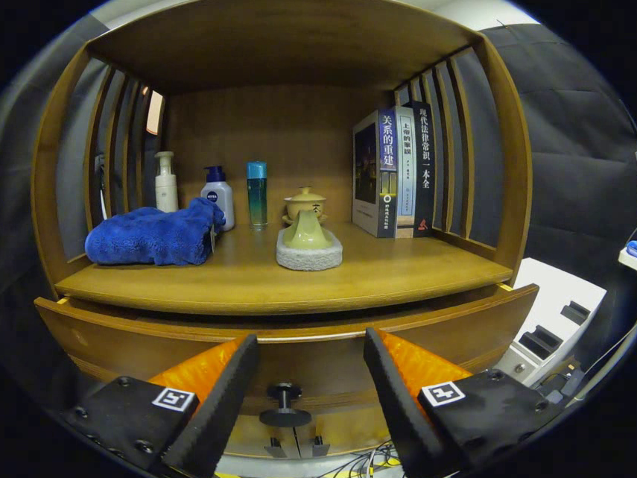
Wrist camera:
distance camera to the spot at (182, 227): 10 in
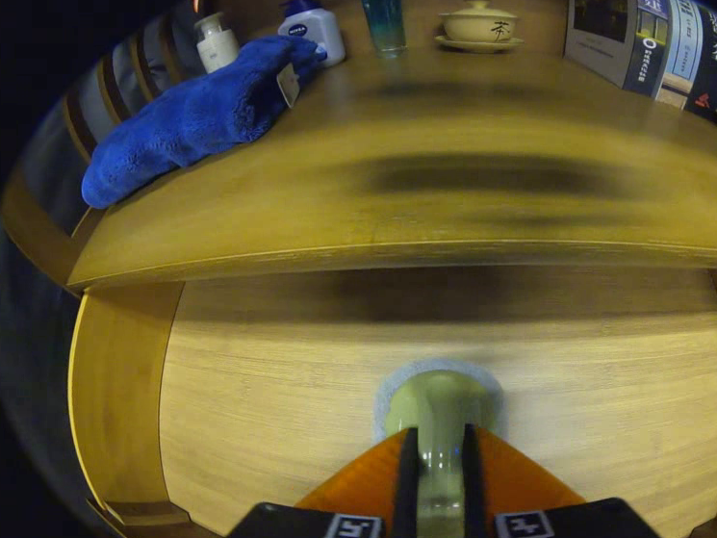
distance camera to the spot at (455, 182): 4 in
